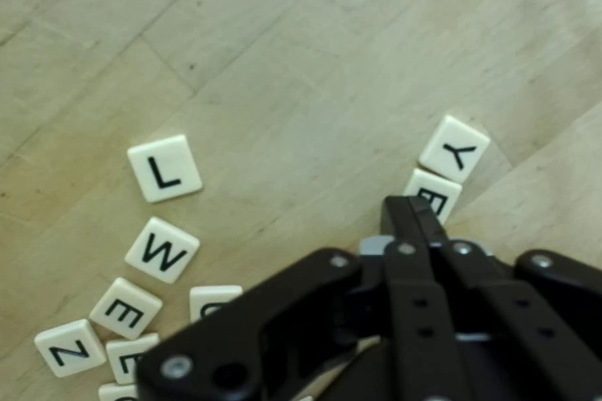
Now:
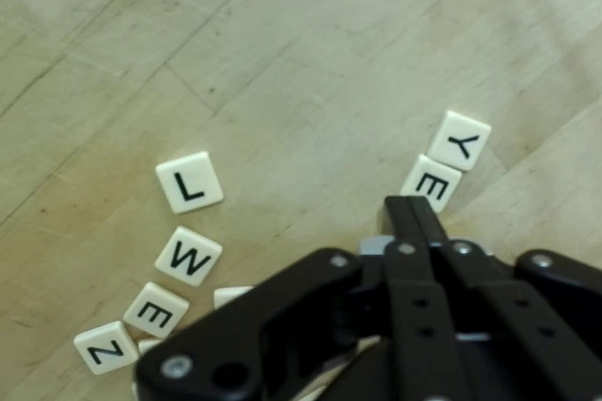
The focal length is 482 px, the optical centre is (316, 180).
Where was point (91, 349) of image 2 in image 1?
[53, 349]
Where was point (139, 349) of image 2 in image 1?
[107, 350]
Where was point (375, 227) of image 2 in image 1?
[372, 226]
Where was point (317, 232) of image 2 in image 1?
[305, 228]
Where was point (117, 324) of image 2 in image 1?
[82, 323]
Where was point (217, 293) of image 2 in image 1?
[194, 291]
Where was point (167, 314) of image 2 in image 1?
[137, 313]
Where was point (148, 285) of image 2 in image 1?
[118, 280]
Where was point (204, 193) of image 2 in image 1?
[180, 181]
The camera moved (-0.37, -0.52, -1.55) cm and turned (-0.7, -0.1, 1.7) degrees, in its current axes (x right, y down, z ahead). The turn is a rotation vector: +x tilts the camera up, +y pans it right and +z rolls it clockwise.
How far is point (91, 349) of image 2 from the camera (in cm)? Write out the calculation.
Match in image 1: (53, 349)
Lens distortion: small
Without the rotation = (53, 349) rotated by (0.7, 0.1, -1.7) degrees = (60, 350)
Parallax in x = 60 - 91 = -31 px
Pixels from centre = 60 - 316 = -256 px
Depth = (focal length * move right - pixels from centre * move ahead) / parallax = (482 * (-0.37) - (-256) * (-1.55)) / (-31) = (-178.34 - 396.8) / (-31) = -575.14 / (-31) = 18.6 cm
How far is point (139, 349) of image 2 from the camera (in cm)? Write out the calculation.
Match in image 1: (107, 350)
Lens distortion: small
Without the rotation = (107, 350) rotated by (0.7, 0.1, -1.7) degrees = (114, 349)
Parallax in x = 114 - 139 = -25 px
Pixels from centre = 114 - 316 = -202 px
Depth = (focal length * move right - pixels from centre * move ahead) / parallax = (482 * (-0.37) - (-202) * (-1.55)) / (-25) = (-178.34 - 313.1) / (-25) = -491.44 / (-25) = 19.7 cm
